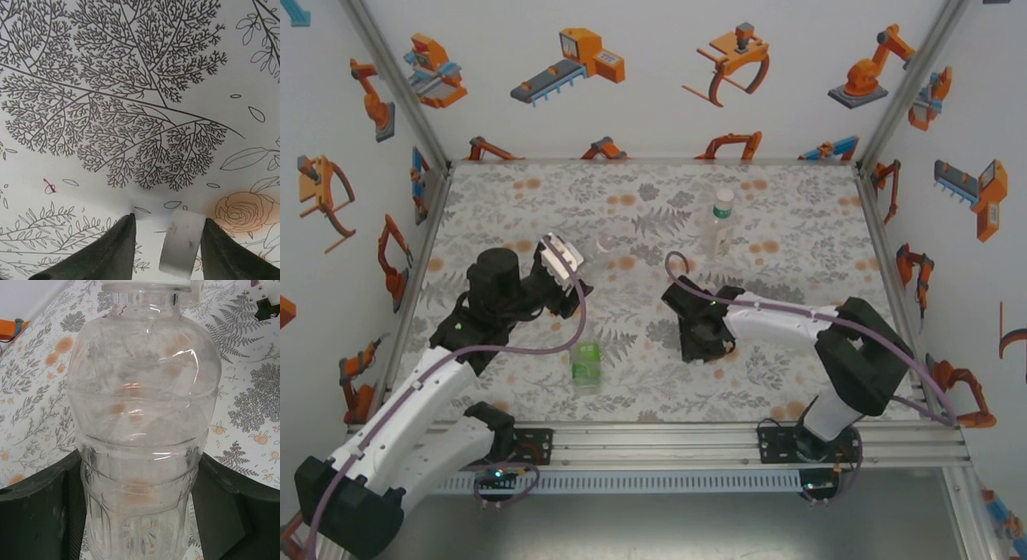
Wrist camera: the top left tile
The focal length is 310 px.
[request] How far is the cap at (x=180, y=244) from where the fingertips are?
[reply] 2.1 centimeters
